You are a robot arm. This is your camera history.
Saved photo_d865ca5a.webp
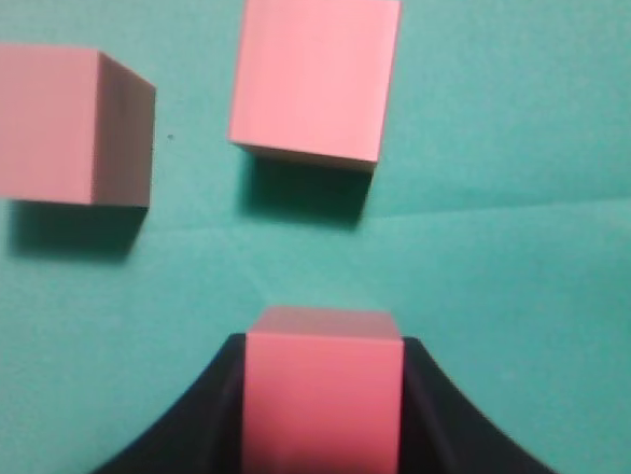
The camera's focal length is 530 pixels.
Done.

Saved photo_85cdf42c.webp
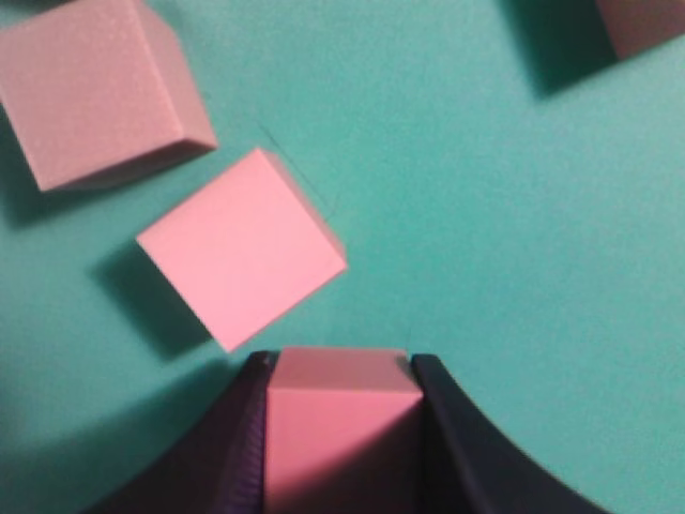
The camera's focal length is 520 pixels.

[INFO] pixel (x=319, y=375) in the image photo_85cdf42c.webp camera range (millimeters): 110
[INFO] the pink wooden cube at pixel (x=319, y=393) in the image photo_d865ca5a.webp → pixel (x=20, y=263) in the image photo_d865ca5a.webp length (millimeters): 85
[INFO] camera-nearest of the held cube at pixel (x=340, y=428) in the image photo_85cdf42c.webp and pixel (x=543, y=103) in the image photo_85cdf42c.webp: held cube at pixel (x=340, y=428) in the image photo_85cdf42c.webp
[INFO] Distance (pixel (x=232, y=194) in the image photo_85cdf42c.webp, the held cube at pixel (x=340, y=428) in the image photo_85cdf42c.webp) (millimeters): 50
